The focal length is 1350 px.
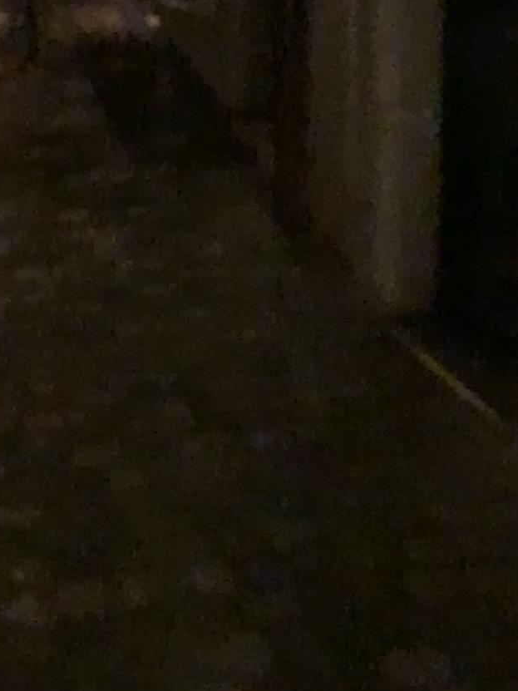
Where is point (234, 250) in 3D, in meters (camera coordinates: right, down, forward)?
(-0.08, -0.29, 4.12)

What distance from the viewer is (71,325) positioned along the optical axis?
3.55 metres

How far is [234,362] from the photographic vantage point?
3.32 meters

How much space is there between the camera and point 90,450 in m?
2.88

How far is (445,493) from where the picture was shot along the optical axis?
266cm

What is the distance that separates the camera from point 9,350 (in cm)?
339

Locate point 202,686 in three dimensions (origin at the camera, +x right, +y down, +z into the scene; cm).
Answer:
(-9, 53, 211)

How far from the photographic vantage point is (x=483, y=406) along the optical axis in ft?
9.81

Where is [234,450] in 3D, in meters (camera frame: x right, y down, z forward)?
(-0.05, 0.22, 2.87)

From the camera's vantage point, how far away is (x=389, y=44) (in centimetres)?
344

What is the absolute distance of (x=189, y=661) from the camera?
2173mm

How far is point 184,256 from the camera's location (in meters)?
4.05
